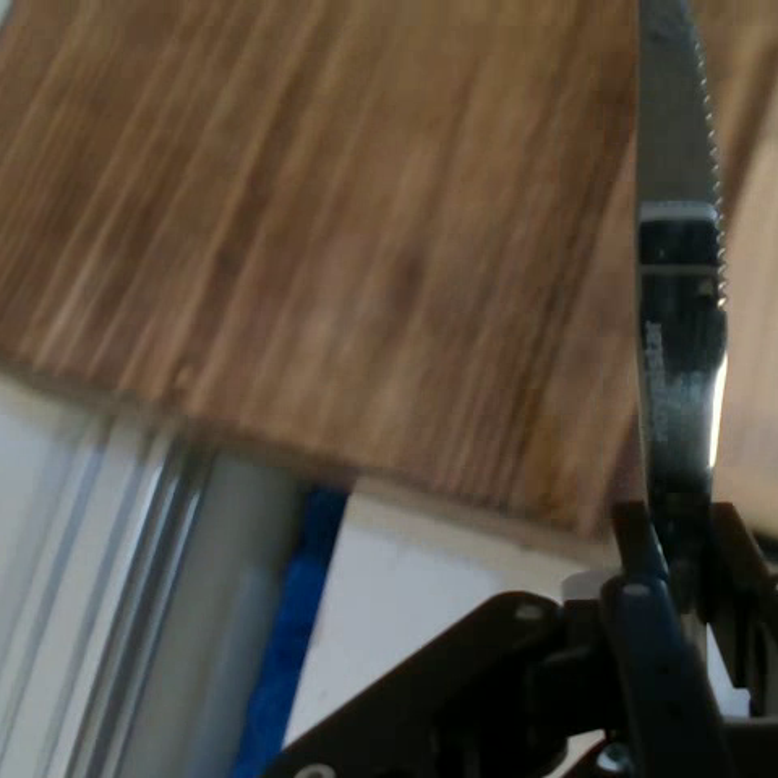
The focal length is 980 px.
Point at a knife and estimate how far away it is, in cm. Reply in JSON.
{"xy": [681, 299], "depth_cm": 16.4}
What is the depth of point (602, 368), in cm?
39.7
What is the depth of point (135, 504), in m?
0.56
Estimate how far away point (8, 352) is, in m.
0.47
